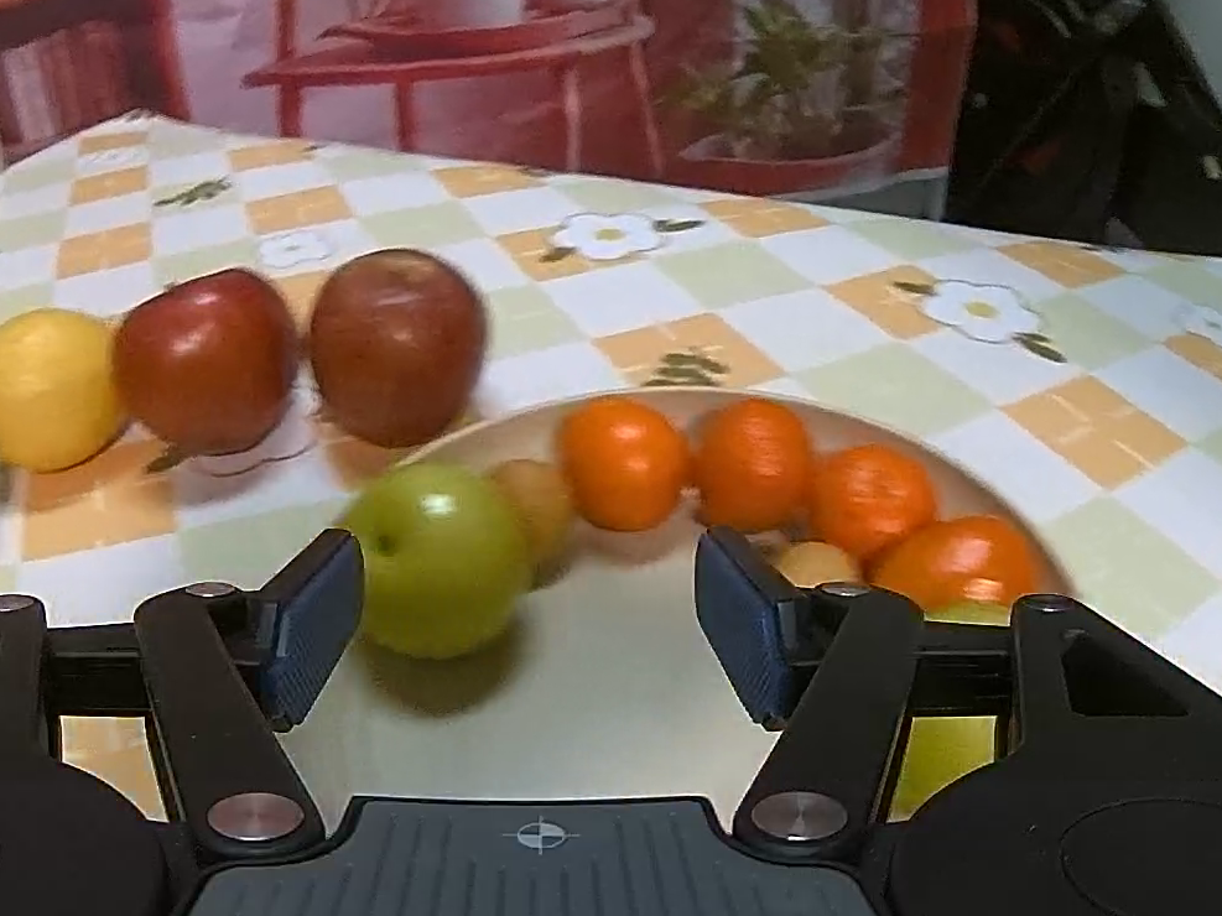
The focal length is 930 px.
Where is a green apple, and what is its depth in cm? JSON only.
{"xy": [445, 550], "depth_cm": 20.4}
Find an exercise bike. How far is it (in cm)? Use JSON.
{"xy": [1098, 131], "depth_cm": 107.0}
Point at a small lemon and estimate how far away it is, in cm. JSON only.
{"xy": [46, 405], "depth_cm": 27.5}
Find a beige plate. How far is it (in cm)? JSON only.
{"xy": [603, 696], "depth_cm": 21.0}
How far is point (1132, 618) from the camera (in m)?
0.21
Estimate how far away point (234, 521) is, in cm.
27.7
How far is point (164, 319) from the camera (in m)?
0.28
